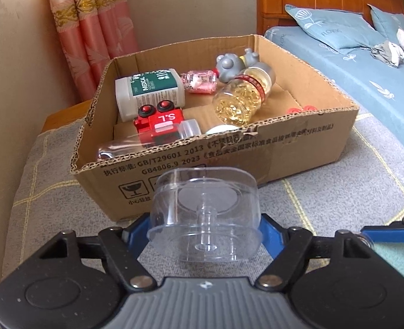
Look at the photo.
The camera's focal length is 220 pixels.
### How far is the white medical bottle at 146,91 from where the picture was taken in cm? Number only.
24.1

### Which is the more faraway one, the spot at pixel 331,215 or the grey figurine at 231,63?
grey figurine at 231,63

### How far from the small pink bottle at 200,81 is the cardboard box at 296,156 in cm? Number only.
17.2

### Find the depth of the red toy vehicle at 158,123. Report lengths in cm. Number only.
21.2

